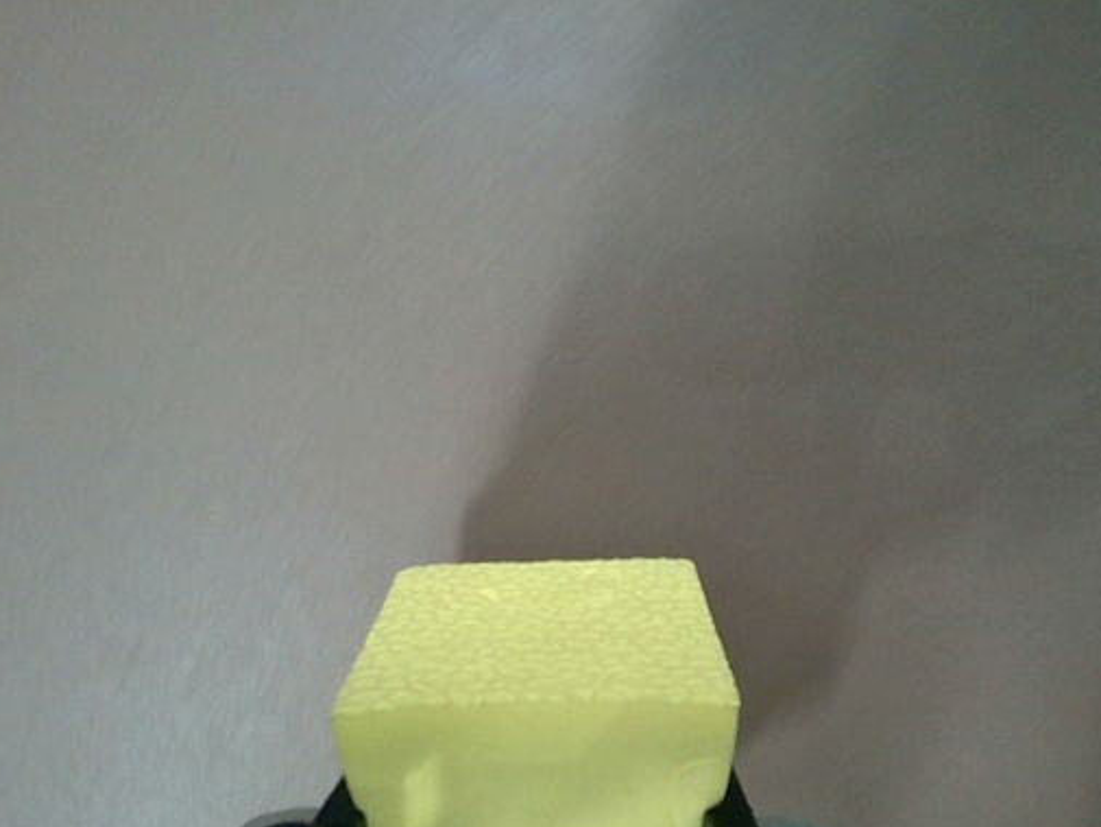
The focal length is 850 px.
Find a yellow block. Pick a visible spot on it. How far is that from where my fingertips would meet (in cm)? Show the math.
Where the fingertips would meet: pixel (546, 798), depth ≈ 16.4 cm
Yellow block: pixel (537, 714), depth ≈ 11.8 cm
Forward = object depth − fingertip depth = 11.8 − 16.4 = -4.6 cm
Right of the fingertips ≈ 0.2 cm
Down from the fingertips ≈ -2.9 cm
Total distance = √(forward² + right² + down²) = √((-4.6)² + 0.2² + (-2.9)²) = 5.4 cm
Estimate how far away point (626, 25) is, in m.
0.175
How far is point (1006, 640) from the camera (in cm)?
19.3
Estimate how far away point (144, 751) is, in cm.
19.7
